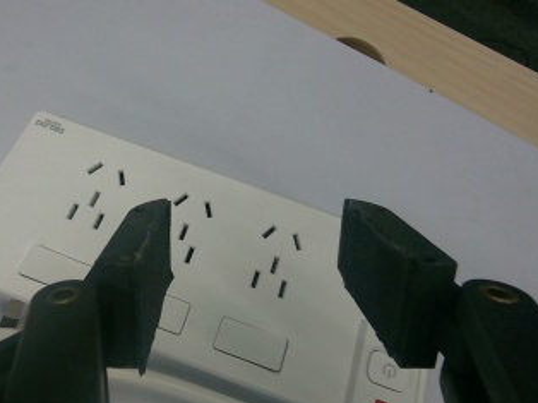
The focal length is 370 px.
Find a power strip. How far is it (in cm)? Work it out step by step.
Location: (264, 333)
Edges: (167, 371), (235, 182)
Apparent size = √((235 - 167)² + (371 - 182)²) = 201 px
Actual size ≈ 9.0 cm
Depth = focal length × actual size / apparent size = 370 × 9.0 / 201 = 16.6 cm
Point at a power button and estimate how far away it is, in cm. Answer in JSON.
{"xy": [388, 376], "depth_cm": 15.4}
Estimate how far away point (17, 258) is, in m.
0.160
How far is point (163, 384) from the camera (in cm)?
15.2
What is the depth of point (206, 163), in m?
0.213
